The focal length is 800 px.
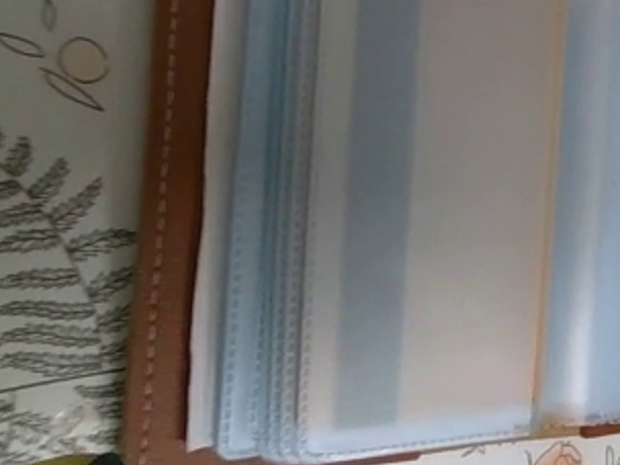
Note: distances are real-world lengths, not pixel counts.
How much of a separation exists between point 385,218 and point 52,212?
5.6 centimetres

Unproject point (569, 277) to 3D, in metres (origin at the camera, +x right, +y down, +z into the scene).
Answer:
(0.055, 0.010, 0.165)

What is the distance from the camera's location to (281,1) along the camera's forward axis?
0.138 meters

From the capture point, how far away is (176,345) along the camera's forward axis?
14.0cm

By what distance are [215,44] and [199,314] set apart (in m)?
0.046

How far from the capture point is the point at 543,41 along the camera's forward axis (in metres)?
0.157

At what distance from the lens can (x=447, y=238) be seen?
153 mm

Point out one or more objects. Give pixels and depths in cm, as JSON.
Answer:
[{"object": "card", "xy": [455, 216], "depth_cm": 15.4}]

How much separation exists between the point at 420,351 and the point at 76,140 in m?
0.071

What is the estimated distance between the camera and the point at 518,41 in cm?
15.5

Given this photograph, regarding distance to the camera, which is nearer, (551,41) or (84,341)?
(84,341)

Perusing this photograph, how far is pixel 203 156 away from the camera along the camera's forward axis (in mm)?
140

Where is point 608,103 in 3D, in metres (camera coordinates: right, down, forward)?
(0.065, -0.028, 0.165)

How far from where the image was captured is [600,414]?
0.568 ft

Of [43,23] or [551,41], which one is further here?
[551,41]

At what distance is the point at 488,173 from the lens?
0.155 meters
